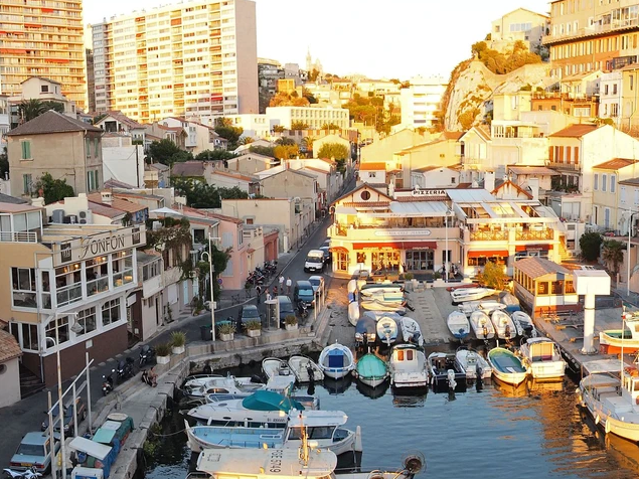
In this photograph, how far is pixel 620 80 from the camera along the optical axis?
6736 centimetres

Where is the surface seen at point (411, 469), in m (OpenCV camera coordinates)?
(2.42, 6.08, 24.07)

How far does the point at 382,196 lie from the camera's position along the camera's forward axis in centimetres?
4946

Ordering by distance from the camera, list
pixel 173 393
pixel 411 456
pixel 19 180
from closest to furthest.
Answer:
1. pixel 411 456
2. pixel 173 393
3. pixel 19 180

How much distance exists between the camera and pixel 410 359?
3272 cm

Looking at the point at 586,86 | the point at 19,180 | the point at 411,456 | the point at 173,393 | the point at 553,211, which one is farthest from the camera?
the point at 586,86

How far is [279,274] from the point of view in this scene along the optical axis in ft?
155

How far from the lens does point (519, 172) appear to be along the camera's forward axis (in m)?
57.1

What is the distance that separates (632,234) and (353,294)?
51.2 ft

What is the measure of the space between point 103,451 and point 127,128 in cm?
5616

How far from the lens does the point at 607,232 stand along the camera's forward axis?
48.8 metres

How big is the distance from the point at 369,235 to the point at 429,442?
71.0 feet

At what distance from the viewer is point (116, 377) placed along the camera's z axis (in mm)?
29134

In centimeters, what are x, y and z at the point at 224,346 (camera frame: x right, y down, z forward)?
(-341, 391, 3387)

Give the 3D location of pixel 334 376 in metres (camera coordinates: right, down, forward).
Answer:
(0.55, 4.83, 32.26)

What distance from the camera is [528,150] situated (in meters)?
61.1

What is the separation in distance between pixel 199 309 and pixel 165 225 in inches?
150

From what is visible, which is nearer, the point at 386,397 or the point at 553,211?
the point at 386,397

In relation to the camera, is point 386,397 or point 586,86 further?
point 586,86

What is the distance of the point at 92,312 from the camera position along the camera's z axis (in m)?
30.5

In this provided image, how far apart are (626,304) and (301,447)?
22.0m

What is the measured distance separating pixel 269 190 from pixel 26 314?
35617mm

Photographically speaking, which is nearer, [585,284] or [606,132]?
[585,284]
